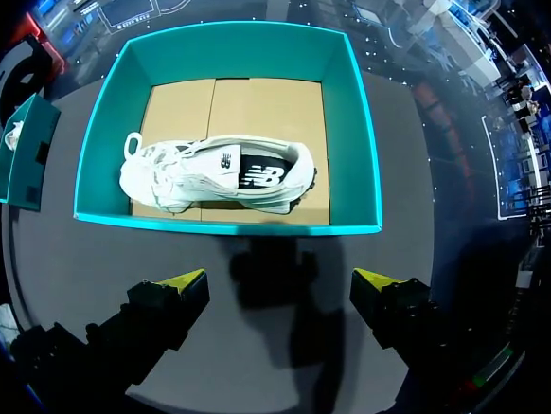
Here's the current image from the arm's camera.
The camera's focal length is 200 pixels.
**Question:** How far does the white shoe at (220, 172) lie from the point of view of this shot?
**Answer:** approx. 8.6in

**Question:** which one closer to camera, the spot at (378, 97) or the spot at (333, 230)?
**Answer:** the spot at (333, 230)

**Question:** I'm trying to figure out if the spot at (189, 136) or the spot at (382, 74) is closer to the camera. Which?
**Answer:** the spot at (189, 136)

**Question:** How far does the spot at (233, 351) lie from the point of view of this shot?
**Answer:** approx. 11.4in

